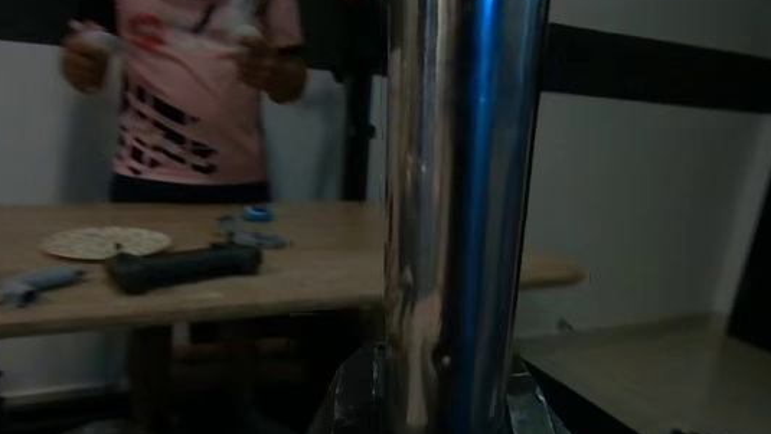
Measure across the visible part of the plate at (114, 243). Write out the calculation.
Actual size: about 17.0 cm
Opposite edges: (41, 243), (170, 243)
Apparent size = 170 - 41 = 129 px
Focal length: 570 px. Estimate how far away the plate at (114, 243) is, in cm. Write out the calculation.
Depth = focal length * actual size / apparent size = 570 * 17.0 / 129 = 75.1 cm
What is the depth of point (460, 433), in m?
0.07
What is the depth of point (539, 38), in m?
0.07
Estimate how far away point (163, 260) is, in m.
0.68
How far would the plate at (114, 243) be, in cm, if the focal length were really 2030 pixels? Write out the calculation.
Depth = focal length * actual size / apparent size = 2030 * 17.0 / 129 = 267.5 cm
